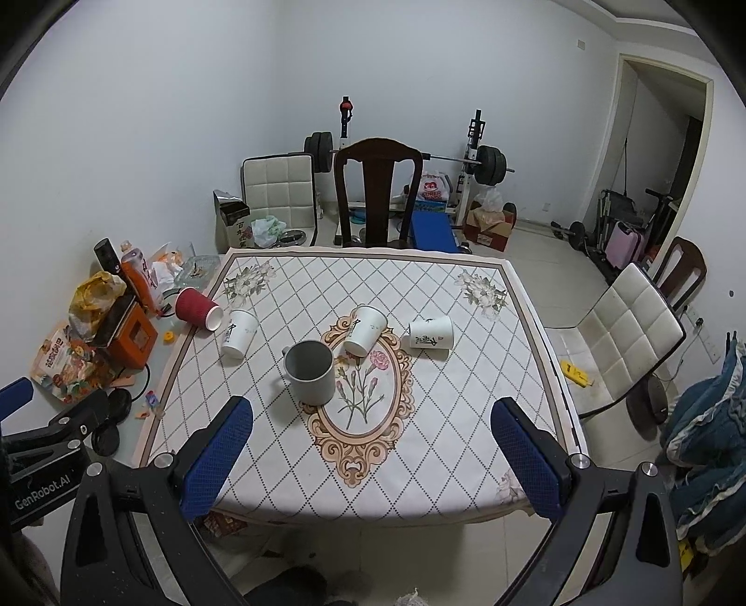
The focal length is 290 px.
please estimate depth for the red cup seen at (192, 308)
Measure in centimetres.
58.9 centimetres.
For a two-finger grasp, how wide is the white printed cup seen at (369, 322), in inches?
2.4 inches.
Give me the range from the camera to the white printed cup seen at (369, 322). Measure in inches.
23.0 inches.
